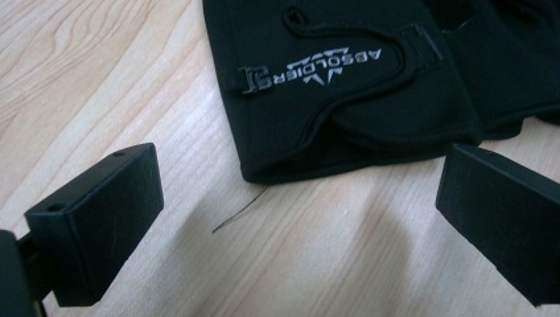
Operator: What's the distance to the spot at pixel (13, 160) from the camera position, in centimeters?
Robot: around 11.5 centimeters
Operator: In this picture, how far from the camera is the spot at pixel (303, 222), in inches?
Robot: around 4.3 inches
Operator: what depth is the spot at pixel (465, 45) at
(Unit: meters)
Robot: around 0.118 meters
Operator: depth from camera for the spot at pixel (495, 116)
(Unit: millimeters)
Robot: around 116 millimeters
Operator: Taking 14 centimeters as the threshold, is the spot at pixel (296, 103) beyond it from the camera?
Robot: no
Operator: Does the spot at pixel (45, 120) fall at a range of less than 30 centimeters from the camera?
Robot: yes
